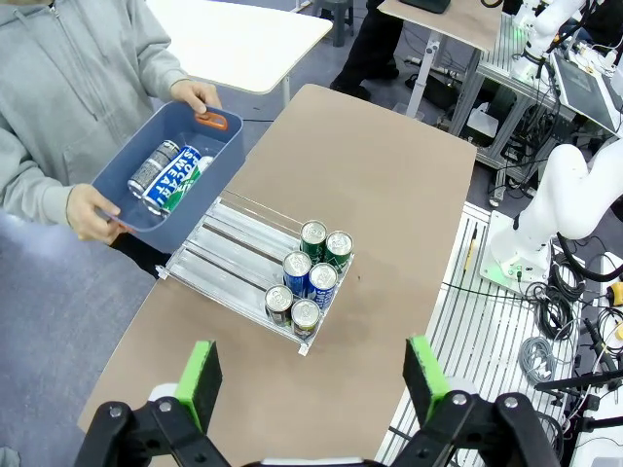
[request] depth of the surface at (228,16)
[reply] That's 4.4 feet.
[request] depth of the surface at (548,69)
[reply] That's 4.8 feet.
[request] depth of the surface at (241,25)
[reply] That's 4.2 feet.
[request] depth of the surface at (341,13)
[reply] That's 8.1 feet.
